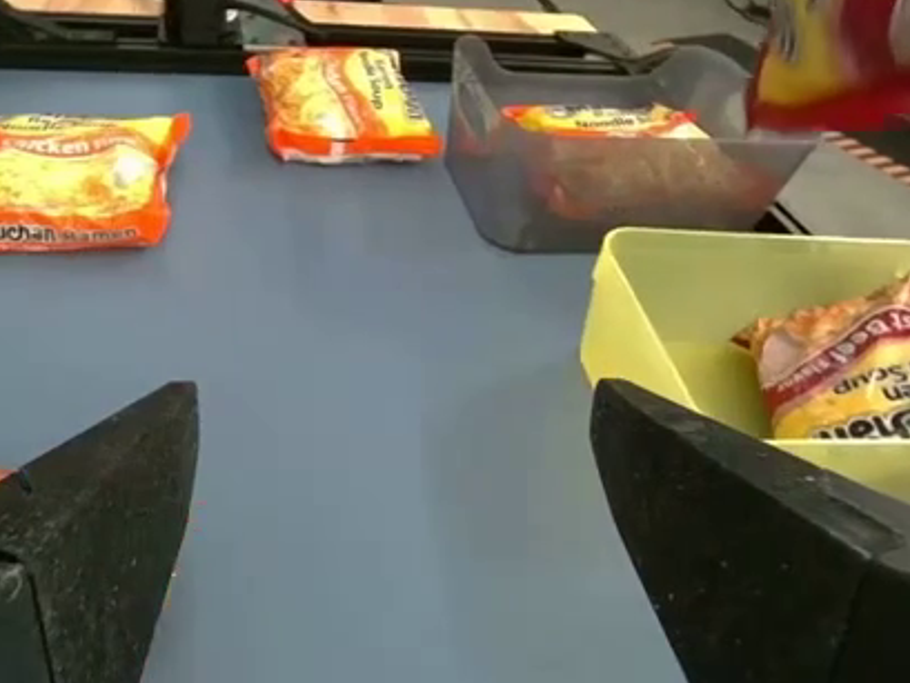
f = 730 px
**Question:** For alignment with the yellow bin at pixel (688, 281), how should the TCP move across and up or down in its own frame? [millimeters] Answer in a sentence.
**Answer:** It's 150 millimetres right and 59 millimetres down.

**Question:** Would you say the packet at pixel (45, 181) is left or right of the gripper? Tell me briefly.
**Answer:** Left.

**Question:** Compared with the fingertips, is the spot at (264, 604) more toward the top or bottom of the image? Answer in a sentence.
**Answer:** The spot at (264, 604) is closer to the bottom edge than the fingertips.

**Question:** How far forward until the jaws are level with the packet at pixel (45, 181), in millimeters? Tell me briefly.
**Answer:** About 277 millimetres, forward only.

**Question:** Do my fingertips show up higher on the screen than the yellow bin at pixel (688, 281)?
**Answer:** No.

